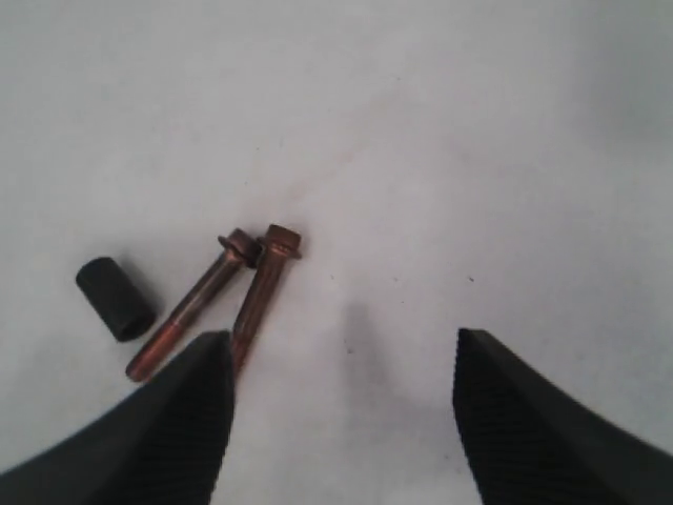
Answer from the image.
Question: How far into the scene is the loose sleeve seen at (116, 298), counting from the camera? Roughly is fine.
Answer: 20 centimetres

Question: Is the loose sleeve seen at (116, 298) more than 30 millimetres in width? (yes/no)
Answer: No

